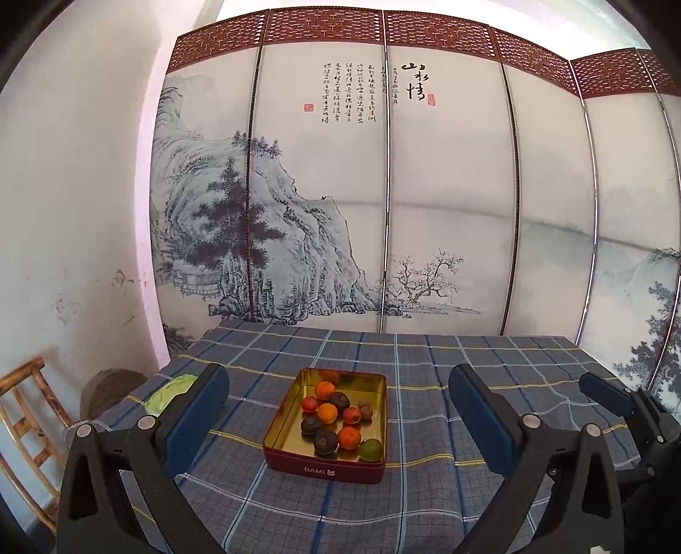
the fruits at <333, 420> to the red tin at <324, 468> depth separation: 122 mm
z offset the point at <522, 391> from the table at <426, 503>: 221 mm
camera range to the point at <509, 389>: 493 mm
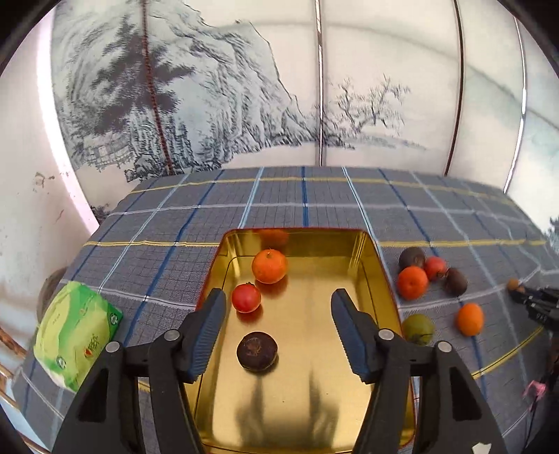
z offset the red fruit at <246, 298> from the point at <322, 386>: 49 mm
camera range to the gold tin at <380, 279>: 200 mm
